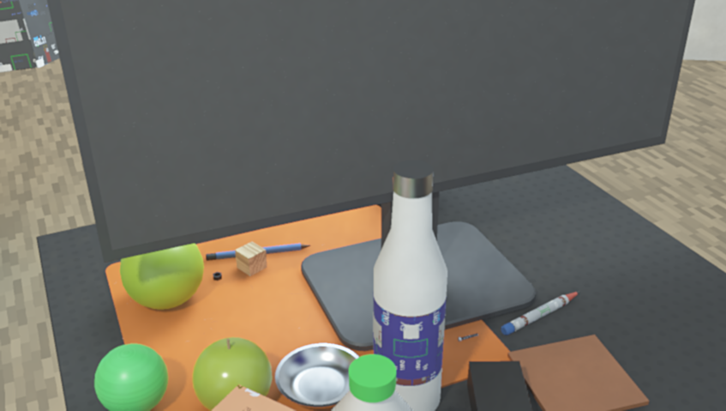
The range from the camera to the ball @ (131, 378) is 64.5 cm.
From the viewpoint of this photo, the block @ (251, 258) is 84.7 cm away.
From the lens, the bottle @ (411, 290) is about 60.1 cm away.
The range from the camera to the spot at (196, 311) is 80.4 cm.
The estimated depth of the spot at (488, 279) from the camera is 83.1 cm.
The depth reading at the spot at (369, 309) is 78.9 cm.
